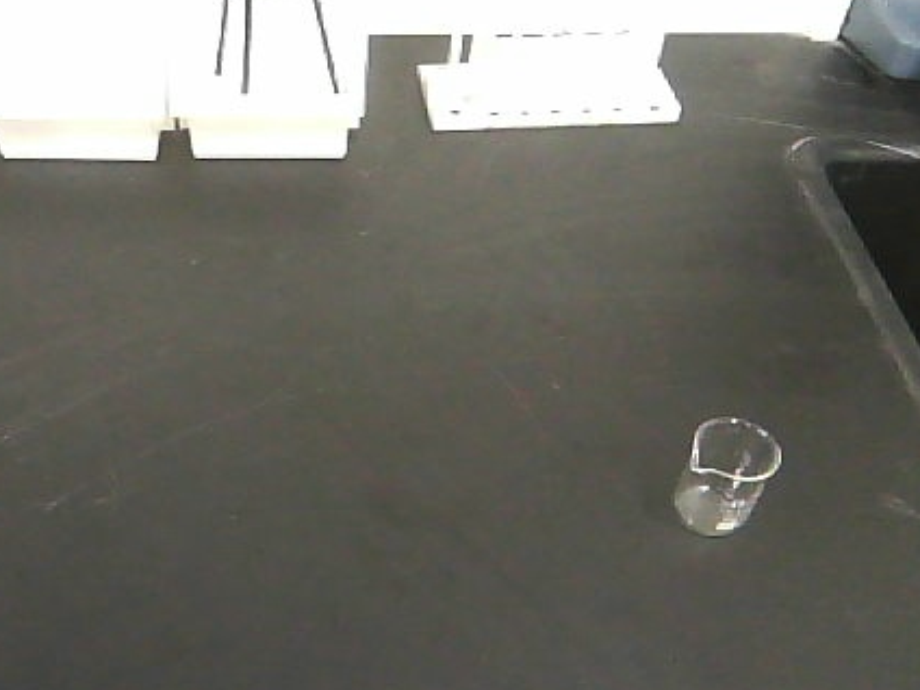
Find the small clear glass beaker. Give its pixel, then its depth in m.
(708, 506), 0.664 m
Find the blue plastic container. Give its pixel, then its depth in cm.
(908, 24), 95.8 cm
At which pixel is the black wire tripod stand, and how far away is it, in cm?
(246, 16), 100.4 cm
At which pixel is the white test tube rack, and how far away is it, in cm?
(515, 77), 93.9 cm
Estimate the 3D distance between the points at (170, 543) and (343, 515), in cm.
10.8
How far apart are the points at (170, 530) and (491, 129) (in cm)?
50.8
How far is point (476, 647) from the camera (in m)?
0.60
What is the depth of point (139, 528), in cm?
64.9
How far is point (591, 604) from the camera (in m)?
0.62
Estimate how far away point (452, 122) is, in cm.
93.4
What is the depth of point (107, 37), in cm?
97.7
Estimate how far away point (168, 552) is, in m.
0.64
